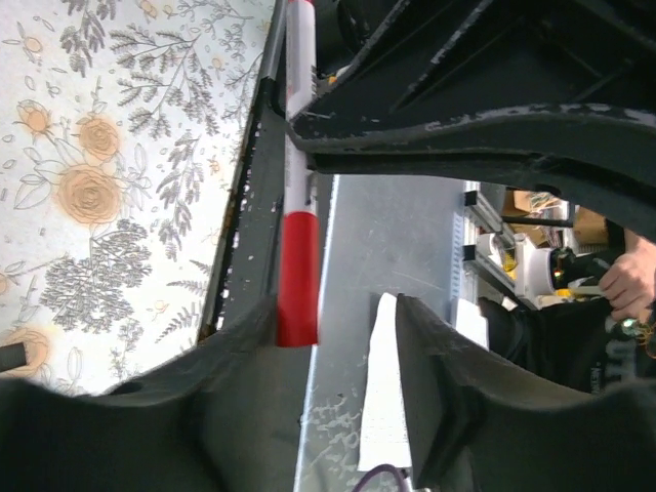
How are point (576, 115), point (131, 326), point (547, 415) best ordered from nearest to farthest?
point (547, 415), point (576, 115), point (131, 326)

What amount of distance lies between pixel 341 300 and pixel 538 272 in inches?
26.47

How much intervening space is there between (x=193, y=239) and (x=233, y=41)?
19.6 cm

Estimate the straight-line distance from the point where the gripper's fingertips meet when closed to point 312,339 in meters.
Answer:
0.023

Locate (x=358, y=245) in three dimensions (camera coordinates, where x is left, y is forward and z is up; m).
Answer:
(-0.038, 0.541, 0.000)

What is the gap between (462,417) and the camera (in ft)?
0.222

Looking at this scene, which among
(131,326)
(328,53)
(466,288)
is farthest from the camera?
(466,288)

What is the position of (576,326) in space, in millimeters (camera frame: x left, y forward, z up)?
(-585, 1004, -190)

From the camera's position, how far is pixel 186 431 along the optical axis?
0.062m

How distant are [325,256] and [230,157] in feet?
0.504

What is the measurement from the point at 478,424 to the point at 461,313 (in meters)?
0.718

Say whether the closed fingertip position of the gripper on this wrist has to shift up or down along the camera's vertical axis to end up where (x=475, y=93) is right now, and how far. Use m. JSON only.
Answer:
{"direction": "up", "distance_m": 0.062}

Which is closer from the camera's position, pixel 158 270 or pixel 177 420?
pixel 177 420

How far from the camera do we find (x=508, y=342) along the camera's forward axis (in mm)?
1022

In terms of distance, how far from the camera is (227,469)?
8.3cm

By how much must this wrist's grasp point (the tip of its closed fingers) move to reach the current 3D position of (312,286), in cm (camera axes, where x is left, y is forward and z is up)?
(0.9, -1.7, 0.8)

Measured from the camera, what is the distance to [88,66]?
31.1 centimetres

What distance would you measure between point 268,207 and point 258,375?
0.330 metres

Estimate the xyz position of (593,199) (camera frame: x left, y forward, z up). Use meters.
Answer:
(-0.073, 0.116, 0.013)

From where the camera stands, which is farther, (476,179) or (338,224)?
(338,224)

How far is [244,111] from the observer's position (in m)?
0.421

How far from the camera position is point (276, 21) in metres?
0.468

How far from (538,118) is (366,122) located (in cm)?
5.0

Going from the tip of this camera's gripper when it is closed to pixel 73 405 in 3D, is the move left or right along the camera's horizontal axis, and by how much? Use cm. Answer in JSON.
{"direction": "left", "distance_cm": 2.8}

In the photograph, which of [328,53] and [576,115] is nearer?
[576,115]

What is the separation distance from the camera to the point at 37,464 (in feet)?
0.125

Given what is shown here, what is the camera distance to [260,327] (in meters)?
0.113
